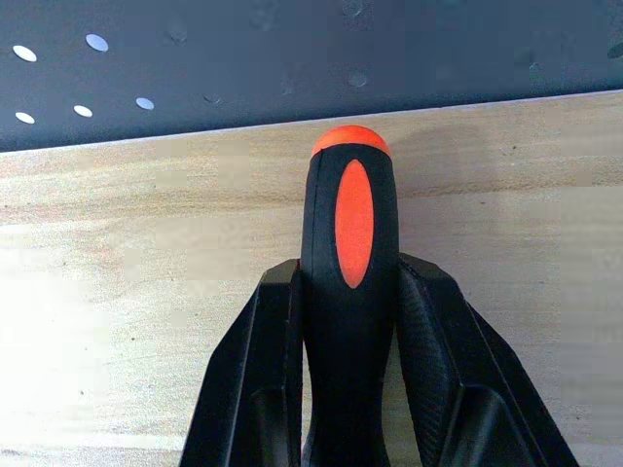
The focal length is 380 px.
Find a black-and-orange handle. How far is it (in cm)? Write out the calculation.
Position in the image: (348, 257)
Edge pixels: (304, 296), (396, 296)
Span in the image = 396 - 304 = 92 px
Actual span ≈ 2.1 cm
Distance from the camera = focal length × actual span / span in the image = 380 × 2.1 / 92 = 8.7 cm
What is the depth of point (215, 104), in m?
0.143
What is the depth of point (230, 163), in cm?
13.6
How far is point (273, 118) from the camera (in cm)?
14.8
